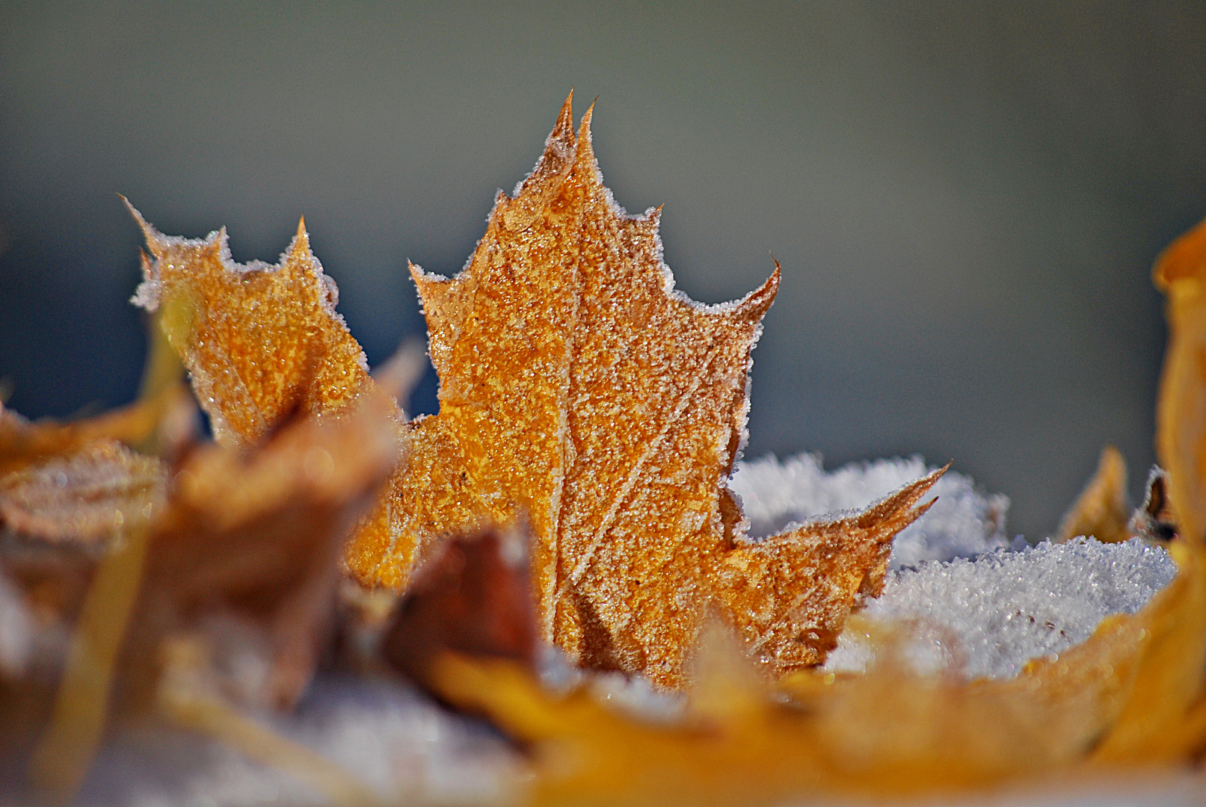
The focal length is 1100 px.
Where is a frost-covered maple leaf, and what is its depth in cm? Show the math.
Location: (551, 423)
Endpoints: (147, 230), (877, 592)
Size in pixels = √((877 − 147)² + (592 − 230)²) = 815 px
Physical size ≈ 10.0 cm
Distance from the camera = focal length × physical size ÷ size in pixels = 1100 × 10.0 ÷ 815 = 13.5 cm
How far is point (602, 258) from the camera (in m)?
0.139
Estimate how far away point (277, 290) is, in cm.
13.3
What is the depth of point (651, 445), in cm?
13.6
